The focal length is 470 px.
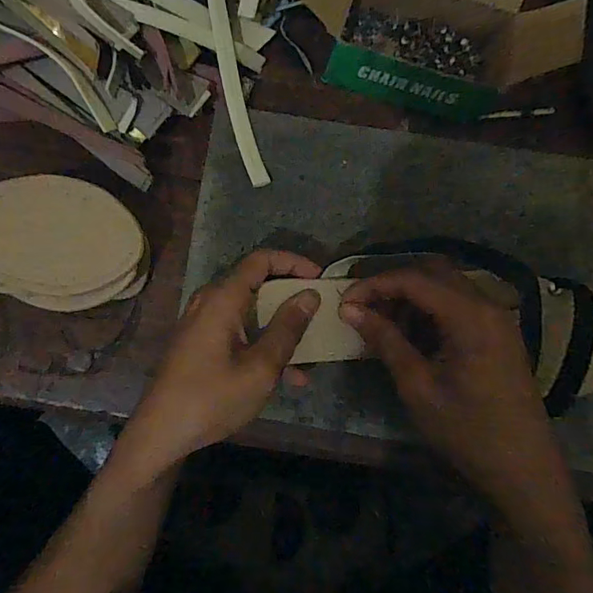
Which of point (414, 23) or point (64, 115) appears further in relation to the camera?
point (414, 23)

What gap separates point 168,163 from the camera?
1.076 ft

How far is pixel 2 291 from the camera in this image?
297 mm

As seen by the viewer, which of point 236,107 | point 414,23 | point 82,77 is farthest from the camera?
point 414,23

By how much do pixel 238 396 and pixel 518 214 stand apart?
242mm

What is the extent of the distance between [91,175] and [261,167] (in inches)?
4.88

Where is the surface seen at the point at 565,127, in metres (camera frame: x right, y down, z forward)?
(0.202, -0.134, 0.377)

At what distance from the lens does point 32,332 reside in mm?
309

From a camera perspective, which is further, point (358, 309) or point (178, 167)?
point (178, 167)

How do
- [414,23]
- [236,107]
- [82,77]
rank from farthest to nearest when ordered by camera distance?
[414,23] → [236,107] → [82,77]

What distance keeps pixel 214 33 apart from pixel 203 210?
12.6 centimetres

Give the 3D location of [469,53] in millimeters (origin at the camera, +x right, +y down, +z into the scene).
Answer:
(128, -187, 354)

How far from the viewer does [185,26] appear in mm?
297

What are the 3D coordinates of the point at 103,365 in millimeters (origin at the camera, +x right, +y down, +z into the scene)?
(-138, 46, 321)

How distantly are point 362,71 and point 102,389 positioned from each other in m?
0.293

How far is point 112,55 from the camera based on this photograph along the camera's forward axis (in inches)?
10.92

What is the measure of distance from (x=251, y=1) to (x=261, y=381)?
0.258 metres

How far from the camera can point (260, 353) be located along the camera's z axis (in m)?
0.255

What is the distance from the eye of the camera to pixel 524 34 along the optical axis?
336 mm

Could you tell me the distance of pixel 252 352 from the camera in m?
0.254

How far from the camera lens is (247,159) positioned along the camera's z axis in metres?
0.320
